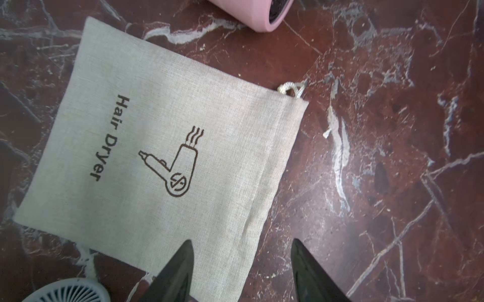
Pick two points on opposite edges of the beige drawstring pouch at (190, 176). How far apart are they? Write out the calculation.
Actual size ≈ 25.1 cm
Edge pixels: (54, 124), (269, 207)
Size in the image = √((269 - 54)² + (207 - 124)²) = 230 px
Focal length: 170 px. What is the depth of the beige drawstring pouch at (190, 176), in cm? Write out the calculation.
Distance from the camera = focal length × actual size / size in the image = 170 × 25.1 / 230 = 18.6 cm
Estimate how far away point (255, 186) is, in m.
0.175
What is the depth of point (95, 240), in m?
0.183
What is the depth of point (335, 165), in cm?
17.7
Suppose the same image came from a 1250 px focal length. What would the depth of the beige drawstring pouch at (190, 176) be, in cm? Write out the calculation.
Distance from the camera = focal length × actual size / size in the image = 1250 × 25.1 / 230 = 136.4 cm
